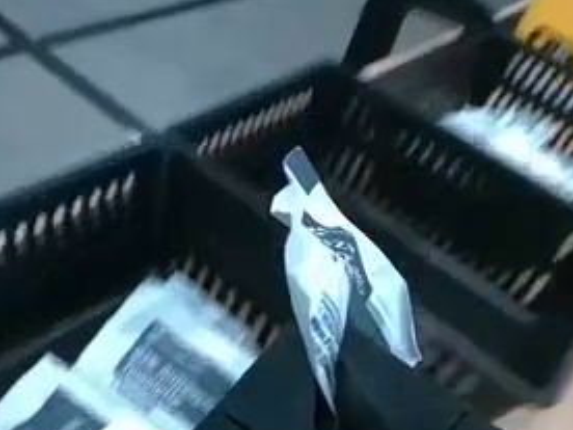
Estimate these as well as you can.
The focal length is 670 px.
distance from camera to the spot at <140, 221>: 239 mm.
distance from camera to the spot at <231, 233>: 229 mm.
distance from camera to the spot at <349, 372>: 88 mm.
